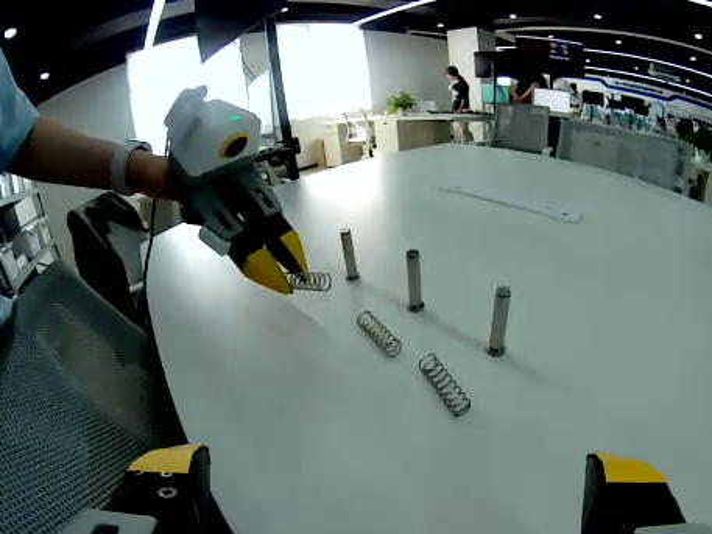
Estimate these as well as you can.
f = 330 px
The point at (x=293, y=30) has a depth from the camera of 366cm.
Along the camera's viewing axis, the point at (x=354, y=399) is 22cm out.
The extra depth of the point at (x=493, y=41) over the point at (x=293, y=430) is 367cm.
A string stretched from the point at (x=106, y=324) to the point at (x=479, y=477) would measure 38cm.
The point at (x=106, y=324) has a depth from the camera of 29cm.
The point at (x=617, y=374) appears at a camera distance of 19cm.
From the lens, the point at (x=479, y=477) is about 15cm away.
